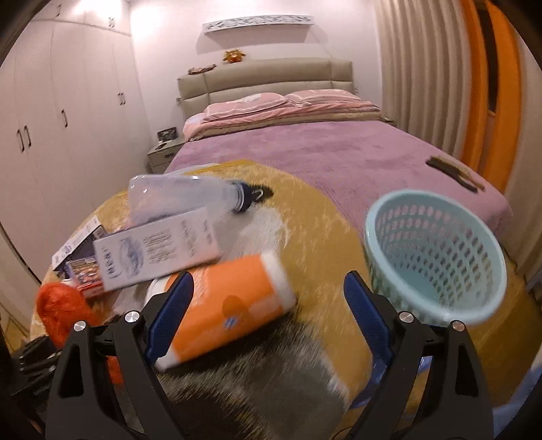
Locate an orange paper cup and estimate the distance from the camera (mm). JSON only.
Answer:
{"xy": [223, 311], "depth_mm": 132}

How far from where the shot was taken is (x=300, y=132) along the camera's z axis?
4.234 ft

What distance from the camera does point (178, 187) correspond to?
199 mm

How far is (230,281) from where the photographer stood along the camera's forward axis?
5.71 inches

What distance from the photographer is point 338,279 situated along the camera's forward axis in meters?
0.187

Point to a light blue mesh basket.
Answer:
[437,250]

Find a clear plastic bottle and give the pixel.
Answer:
[183,200]

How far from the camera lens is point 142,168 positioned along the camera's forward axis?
6.085ft

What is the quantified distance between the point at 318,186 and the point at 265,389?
655 mm

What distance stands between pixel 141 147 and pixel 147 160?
0.174m

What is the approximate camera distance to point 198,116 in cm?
157.0

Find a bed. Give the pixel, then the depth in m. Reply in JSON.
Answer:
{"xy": [338, 152], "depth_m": 0.946}

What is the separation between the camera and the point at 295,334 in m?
0.152

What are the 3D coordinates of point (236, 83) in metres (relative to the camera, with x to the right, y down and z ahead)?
(-0.349, -1.397, 1.769)

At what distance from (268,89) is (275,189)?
197.1 cm

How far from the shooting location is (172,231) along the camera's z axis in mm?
178

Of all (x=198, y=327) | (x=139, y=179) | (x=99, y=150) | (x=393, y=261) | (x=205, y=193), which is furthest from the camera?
(x=99, y=150)

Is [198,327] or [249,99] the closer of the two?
[198,327]

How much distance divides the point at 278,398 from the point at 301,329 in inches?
2.48

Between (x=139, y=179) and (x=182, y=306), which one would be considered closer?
(x=182, y=306)

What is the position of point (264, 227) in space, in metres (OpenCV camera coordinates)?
(-0.009, 0.009, 0.260)
